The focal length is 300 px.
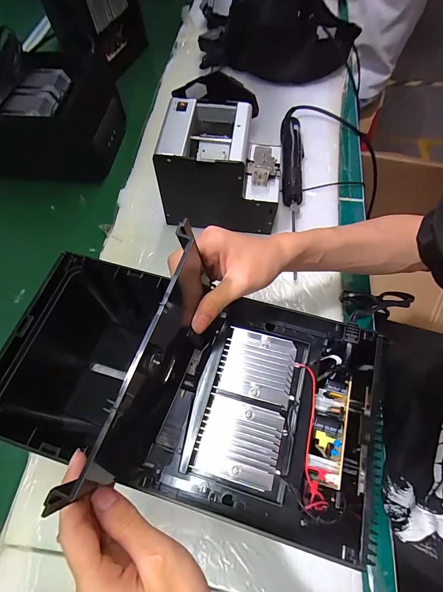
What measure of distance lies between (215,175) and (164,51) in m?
0.63

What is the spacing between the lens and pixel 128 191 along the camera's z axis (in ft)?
1.86

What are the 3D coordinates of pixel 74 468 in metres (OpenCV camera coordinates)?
(-0.095, 0.111, 0.190)

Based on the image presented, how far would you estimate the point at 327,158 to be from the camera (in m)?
0.60

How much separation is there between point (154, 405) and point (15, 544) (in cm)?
23.7

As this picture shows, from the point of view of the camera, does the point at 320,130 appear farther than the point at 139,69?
No

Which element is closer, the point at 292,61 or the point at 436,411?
the point at 436,411

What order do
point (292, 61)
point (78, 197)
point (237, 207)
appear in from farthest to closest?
1. point (292, 61)
2. point (78, 197)
3. point (237, 207)

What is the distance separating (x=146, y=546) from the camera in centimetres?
18.1

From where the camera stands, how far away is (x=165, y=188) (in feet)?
1.50

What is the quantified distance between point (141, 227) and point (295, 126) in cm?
34.5

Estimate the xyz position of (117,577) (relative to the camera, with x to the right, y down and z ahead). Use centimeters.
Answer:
(-6.0, 16.1, 16.8)

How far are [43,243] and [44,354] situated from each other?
31.1 centimetres

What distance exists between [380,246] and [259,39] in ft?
2.13

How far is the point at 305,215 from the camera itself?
54.6 cm

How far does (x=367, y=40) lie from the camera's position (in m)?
0.90

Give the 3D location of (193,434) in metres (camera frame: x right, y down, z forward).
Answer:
(-0.026, 0.125, 0.270)

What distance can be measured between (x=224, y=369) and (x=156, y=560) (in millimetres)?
179

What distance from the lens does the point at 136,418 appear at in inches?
11.28

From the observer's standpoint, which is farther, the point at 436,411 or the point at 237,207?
the point at 237,207

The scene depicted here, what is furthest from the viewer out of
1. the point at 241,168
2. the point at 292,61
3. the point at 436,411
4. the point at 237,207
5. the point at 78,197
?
the point at 292,61

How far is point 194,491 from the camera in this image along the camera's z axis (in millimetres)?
270

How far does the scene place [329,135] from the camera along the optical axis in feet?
2.09
